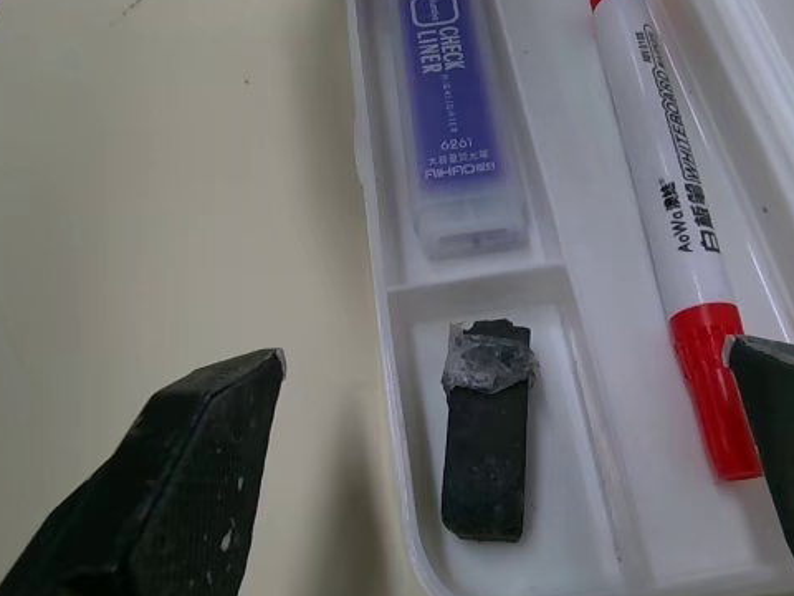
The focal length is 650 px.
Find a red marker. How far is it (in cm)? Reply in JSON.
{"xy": [675, 212], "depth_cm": 13.7}
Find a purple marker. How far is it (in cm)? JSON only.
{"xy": [465, 194], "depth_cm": 14.1}
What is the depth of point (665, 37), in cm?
16.5
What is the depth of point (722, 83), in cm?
15.5
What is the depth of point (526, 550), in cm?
12.0
